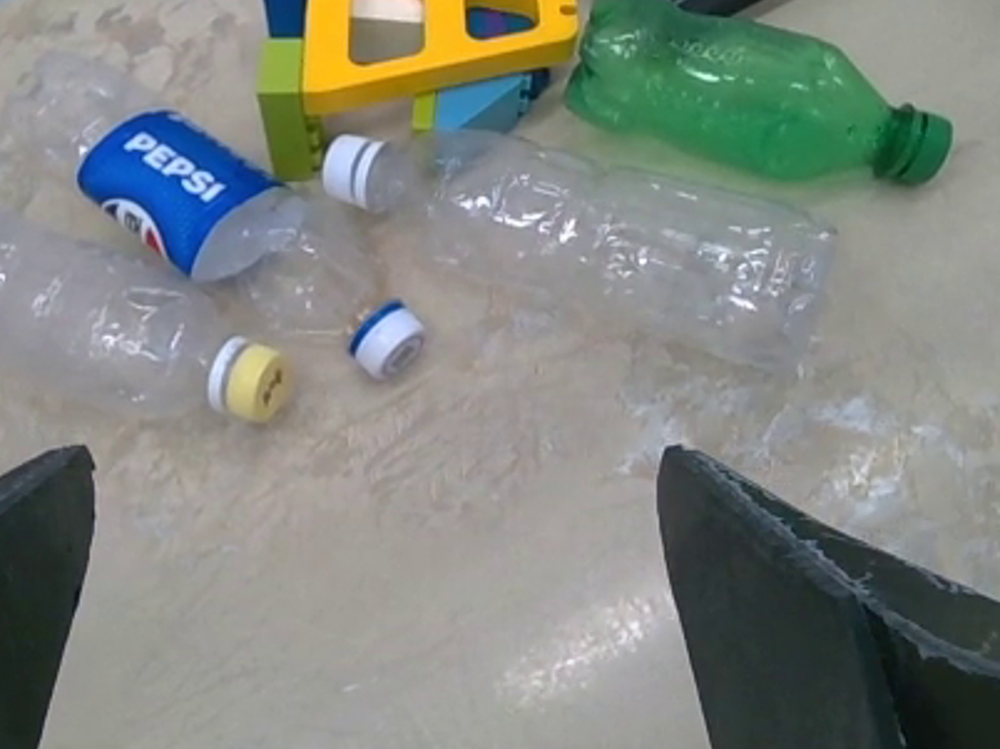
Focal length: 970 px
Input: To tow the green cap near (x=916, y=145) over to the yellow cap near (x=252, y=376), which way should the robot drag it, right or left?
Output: left
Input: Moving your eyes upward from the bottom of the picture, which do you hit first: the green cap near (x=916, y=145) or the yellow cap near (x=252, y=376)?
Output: the yellow cap
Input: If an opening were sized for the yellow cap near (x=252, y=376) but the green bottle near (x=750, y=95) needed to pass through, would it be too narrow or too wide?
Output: too narrow
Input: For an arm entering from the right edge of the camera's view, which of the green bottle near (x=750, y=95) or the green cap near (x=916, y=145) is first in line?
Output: the green cap
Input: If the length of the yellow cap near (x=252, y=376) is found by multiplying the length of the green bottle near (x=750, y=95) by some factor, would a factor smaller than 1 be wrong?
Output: no
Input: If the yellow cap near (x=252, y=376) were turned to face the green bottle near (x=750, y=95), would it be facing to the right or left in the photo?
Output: right
